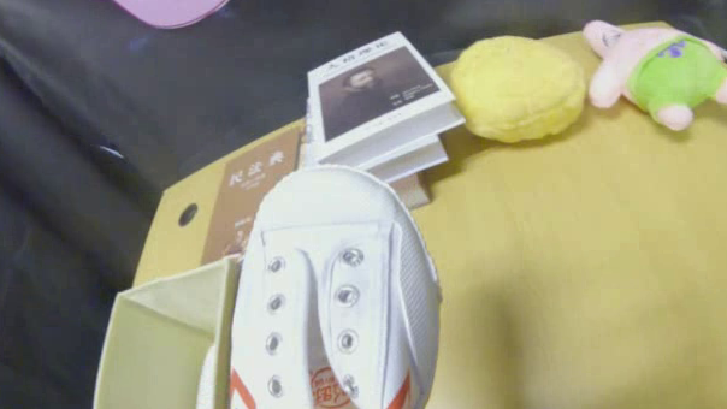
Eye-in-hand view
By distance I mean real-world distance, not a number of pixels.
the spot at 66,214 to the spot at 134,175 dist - 0.247 meters
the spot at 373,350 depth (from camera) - 0.124 meters
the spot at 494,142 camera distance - 0.502 meters
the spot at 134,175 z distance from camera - 1.003 meters
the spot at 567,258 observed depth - 0.358 meters
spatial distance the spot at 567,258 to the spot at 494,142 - 0.215 meters
